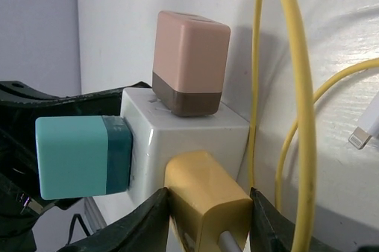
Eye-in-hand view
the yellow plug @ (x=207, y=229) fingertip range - 0.031 meters
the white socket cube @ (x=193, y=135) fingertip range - 0.032 meters
